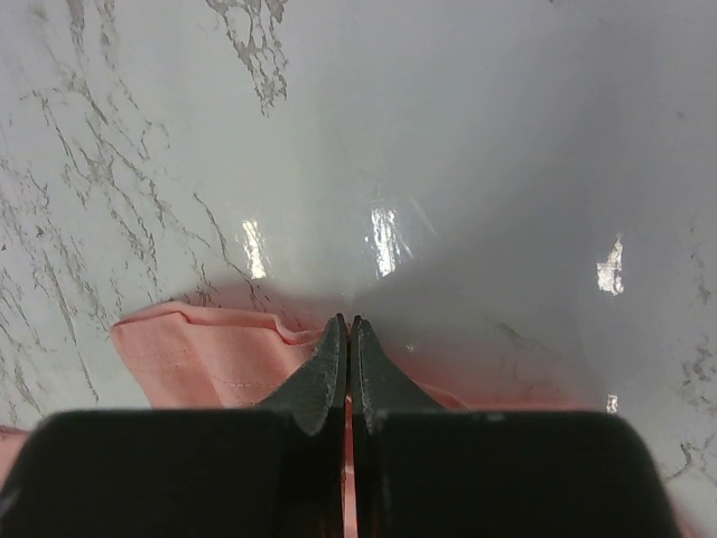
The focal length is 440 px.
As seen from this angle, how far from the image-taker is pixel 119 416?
0.113 ft

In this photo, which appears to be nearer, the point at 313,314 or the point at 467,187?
the point at 467,187

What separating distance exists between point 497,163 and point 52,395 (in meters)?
0.284

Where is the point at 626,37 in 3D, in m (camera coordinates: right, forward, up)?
(0.063, 0.100, 0.054)

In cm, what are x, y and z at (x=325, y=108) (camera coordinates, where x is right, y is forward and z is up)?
(-1.0, 13.6, 5.0)

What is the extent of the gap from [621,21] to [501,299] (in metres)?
0.075

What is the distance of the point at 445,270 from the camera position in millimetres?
136

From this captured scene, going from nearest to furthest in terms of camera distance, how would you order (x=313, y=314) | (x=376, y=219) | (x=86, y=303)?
(x=376, y=219) → (x=313, y=314) → (x=86, y=303)

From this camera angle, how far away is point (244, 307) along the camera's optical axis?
6.89 inches

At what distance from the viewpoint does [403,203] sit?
0.442 ft

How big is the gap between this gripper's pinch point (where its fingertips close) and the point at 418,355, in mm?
25

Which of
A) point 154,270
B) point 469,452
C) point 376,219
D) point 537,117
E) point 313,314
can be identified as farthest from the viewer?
point 154,270

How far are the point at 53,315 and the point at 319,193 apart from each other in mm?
182

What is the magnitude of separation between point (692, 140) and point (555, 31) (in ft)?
0.136

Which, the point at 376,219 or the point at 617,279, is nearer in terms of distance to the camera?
the point at 617,279

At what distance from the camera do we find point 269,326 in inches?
6.61

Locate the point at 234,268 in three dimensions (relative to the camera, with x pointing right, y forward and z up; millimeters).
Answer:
(-48, 171, 1)

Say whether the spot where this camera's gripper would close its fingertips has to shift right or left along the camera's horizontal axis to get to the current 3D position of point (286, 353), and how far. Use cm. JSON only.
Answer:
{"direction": "left", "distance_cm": 2.4}

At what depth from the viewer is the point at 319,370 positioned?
0.323ft

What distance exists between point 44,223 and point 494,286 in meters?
0.212

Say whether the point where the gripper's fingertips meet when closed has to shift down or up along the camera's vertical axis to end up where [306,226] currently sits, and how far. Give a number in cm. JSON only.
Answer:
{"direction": "up", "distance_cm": 3.6}

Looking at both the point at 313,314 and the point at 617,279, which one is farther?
the point at 313,314

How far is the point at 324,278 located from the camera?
0.155m

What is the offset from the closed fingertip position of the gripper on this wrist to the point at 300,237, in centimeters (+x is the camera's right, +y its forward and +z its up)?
(-1.8, 0.5, 3.2)

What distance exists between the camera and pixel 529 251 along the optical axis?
0.124 metres

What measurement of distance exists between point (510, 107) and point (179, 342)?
15.9cm

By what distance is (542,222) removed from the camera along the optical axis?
0.395ft
